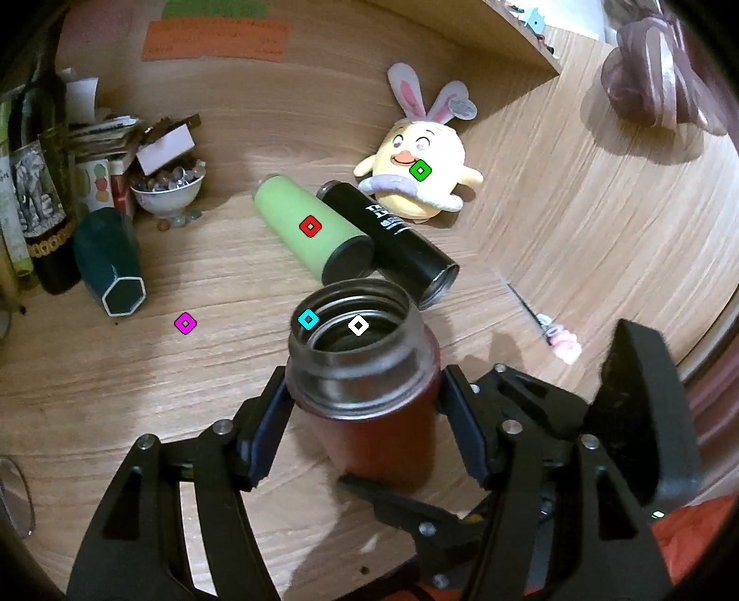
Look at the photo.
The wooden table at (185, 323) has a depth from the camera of 21 cm.
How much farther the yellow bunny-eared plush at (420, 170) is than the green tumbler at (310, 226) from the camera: 12 cm.
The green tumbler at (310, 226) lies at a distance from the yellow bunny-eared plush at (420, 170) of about 22 cm.
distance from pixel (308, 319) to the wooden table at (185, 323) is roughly 17 cm
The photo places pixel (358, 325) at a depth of 11 cm.
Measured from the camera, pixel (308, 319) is 10 cm away.
